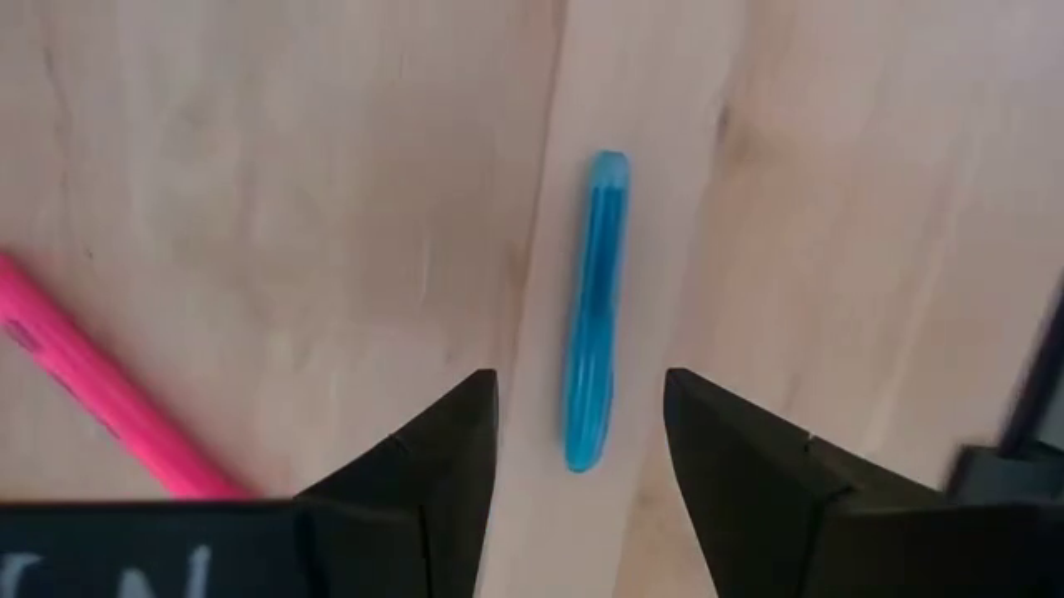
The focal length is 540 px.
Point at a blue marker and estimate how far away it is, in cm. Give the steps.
Location: (589, 357)
Opposite edges: (581, 471), (607, 151)
Apparent size = sqrt((607 - 581)**2 + (471 - 151)**2) = 321 px
True size ~ 8.9 cm
Distance from the camera = focal length * true size / apparent size = 540 * 8.9 / 321 = 15.0 cm
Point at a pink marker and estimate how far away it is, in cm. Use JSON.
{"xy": [39, 326], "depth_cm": 11.4}
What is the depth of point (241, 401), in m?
0.134
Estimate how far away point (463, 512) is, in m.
0.076
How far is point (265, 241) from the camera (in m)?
0.125
